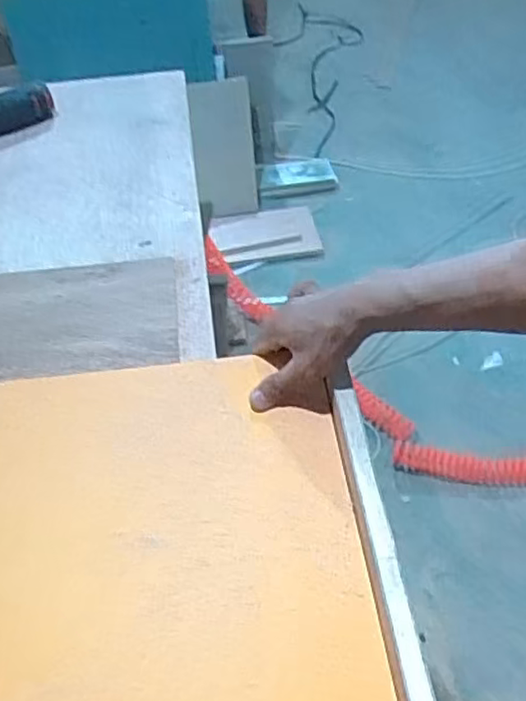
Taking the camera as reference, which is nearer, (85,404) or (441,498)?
(85,404)

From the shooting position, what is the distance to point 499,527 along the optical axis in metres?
1.394

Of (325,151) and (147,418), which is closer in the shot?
(147,418)

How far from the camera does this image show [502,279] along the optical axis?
1.481ft

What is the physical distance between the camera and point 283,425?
22.74 inches

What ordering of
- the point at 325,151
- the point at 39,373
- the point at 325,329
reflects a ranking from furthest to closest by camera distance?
the point at 325,151 > the point at 39,373 > the point at 325,329

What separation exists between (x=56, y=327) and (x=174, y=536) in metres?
0.295

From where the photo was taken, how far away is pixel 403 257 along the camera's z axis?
198.1 cm

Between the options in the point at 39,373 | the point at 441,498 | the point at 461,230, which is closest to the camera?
the point at 39,373

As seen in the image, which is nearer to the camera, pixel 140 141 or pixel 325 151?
pixel 140 141

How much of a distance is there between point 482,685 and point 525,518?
1.221 feet

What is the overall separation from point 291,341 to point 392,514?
0.939 m

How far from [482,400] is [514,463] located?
16.0 centimetres

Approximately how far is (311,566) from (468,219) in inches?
69.40

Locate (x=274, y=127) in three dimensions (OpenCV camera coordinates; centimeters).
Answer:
(3.9, -76.2, 226.6)

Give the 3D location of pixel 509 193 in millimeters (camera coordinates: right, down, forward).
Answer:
(786, -500, 2134)

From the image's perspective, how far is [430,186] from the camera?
2.165 metres

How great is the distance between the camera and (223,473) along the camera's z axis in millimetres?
544

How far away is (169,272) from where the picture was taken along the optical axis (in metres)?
0.743

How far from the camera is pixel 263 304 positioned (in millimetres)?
1803

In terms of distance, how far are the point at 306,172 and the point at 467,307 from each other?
70.61 inches

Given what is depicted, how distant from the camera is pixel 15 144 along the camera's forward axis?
933 millimetres

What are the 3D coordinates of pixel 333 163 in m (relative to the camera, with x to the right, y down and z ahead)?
(0.233, -0.622, 2.210)
